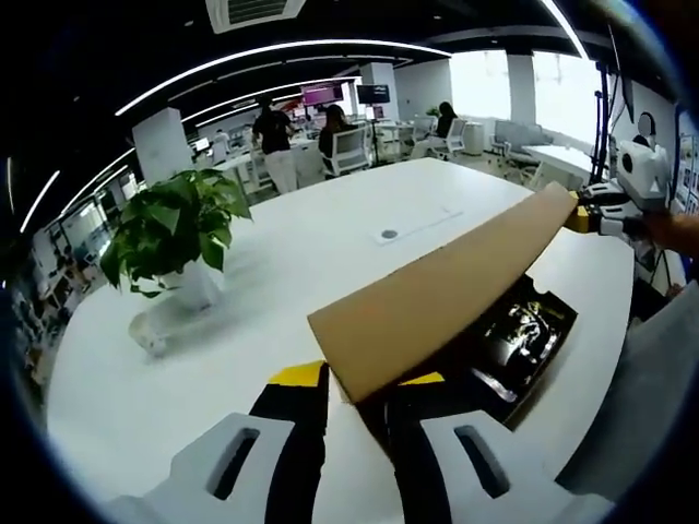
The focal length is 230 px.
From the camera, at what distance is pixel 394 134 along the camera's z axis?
408.4 cm

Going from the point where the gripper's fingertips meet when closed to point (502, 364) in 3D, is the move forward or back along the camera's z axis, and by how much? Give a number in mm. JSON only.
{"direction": "forward", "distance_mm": 77}

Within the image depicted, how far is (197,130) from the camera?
4384mm

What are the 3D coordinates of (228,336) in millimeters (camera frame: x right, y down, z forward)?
(-244, 145, 372)

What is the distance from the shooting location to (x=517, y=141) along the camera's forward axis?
3.23 m

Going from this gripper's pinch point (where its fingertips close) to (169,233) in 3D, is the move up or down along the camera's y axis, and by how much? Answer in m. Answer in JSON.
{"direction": "up", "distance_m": 0.096}

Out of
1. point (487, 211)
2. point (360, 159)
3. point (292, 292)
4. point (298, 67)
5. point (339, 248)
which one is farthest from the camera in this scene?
point (298, 67)

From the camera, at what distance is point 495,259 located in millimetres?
127

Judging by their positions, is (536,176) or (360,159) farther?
(360,159)

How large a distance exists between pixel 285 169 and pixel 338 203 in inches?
84.22

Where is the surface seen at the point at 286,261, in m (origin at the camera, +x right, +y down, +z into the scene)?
(-0.172, 0.003, 0.543)

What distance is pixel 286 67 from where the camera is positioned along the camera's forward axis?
4.06 meters

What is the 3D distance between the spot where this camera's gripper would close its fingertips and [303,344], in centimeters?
25.5

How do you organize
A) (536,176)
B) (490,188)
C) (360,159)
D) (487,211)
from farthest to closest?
(360,159), (536,176), (490,188), (487,211)

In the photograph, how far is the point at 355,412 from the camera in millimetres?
250

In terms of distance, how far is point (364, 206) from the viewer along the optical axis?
732mm

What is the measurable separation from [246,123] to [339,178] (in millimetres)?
6069

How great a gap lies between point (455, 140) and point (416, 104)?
3.65 metres

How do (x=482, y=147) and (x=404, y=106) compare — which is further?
(x=404, y=106)

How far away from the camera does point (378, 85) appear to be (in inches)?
121.13

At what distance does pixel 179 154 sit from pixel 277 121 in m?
3.15

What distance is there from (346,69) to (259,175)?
5460mm

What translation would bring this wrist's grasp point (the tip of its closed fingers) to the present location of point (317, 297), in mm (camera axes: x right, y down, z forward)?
(-74, 21, 308)

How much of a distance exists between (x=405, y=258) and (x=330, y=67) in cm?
711.2

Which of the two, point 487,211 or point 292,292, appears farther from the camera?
point 487,211

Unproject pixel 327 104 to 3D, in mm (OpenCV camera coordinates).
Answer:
(-442, -2271, 2791)

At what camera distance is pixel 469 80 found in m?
3.71
